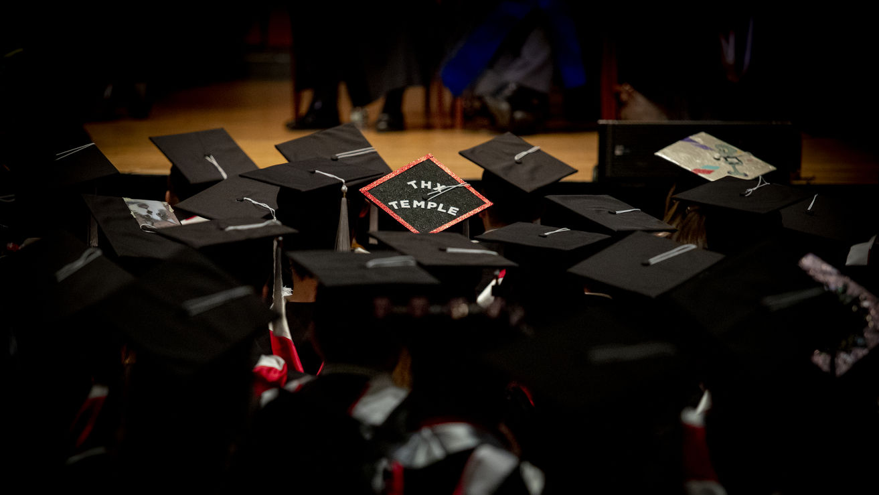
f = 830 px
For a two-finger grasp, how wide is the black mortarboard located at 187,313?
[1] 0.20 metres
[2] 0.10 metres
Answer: 1
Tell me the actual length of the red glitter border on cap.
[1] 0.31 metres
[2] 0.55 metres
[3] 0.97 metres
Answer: 1
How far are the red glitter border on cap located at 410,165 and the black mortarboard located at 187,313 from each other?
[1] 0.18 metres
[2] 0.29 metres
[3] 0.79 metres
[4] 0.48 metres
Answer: 3
